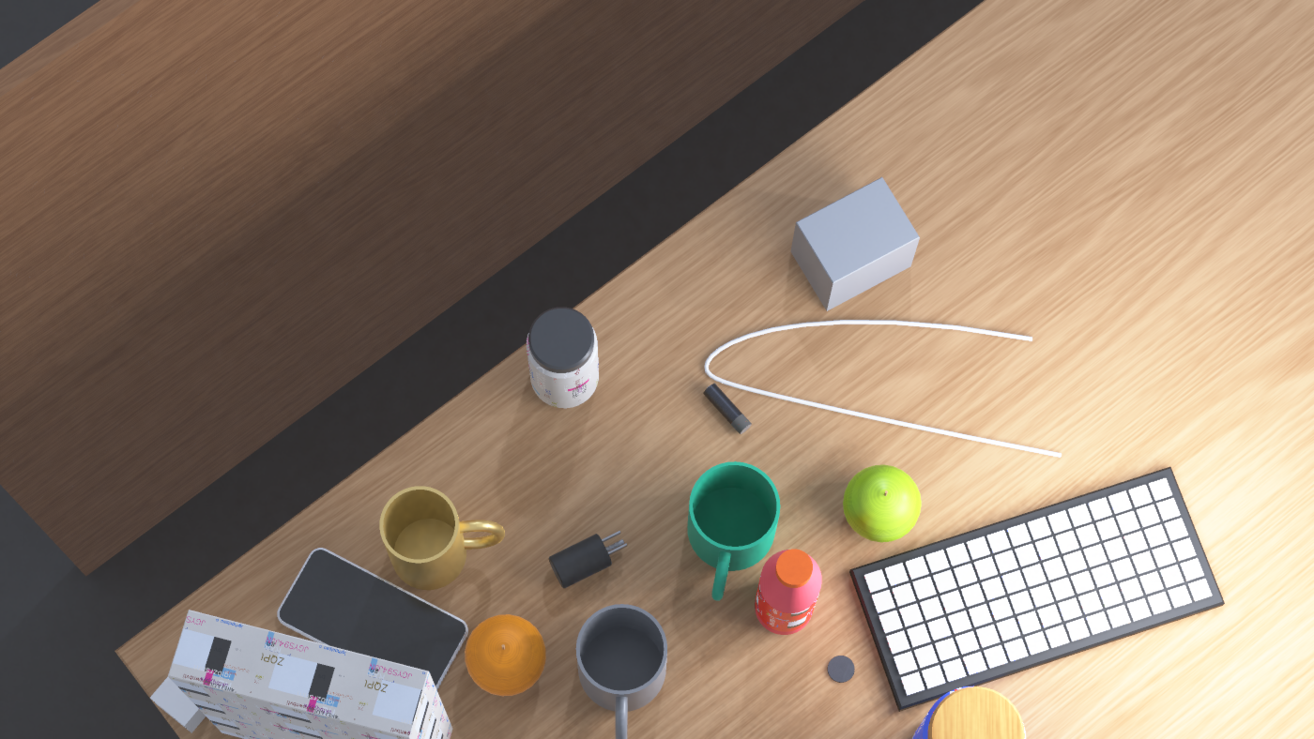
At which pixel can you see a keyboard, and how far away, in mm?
(1035,588), 2302 mm

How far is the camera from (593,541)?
229.5 centimetres

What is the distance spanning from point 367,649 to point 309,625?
0.182 feet

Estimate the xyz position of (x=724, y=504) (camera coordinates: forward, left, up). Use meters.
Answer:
(2.334, -0.059, -0.119)

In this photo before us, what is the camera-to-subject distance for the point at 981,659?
7.490 ft

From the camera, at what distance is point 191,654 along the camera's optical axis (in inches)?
79.30

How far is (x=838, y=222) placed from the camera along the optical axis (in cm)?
233.0

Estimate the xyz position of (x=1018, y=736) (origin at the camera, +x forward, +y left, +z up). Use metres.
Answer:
(2.139, -0.293, -0.297)

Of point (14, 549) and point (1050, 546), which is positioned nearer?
point (1050, 546)

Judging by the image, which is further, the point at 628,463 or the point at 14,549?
the point at 14,549

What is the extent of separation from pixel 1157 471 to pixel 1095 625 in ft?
0.503

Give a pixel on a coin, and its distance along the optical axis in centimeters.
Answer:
[841, 669], 229.5 centimeters

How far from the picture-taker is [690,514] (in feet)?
7.382

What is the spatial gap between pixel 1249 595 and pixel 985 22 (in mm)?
586

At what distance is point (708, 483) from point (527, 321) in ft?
3.634

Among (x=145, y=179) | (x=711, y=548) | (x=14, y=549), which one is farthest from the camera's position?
(x=14, y=549)

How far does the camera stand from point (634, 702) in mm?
2248

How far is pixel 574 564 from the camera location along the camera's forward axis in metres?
2.288

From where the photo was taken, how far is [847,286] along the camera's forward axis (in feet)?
7.710
